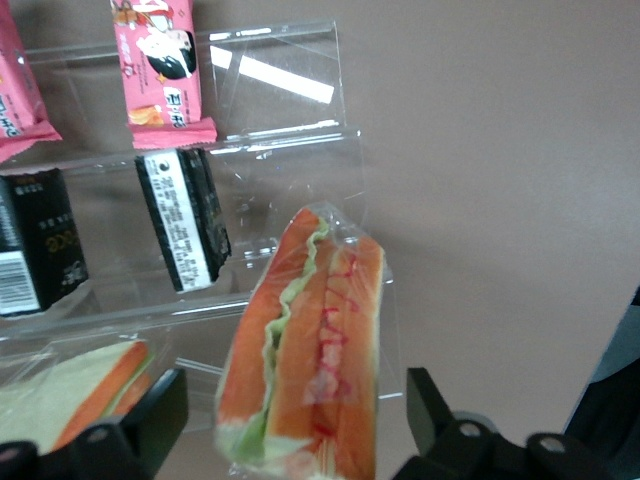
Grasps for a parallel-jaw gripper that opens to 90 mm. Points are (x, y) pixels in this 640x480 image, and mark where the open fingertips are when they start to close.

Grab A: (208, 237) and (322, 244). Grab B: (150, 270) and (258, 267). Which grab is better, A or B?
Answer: B

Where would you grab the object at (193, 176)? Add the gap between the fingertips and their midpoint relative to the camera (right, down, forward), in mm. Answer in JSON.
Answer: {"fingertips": [[139, 149], [227, 279]], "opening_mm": 90, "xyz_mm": [-82, -13, 226]}

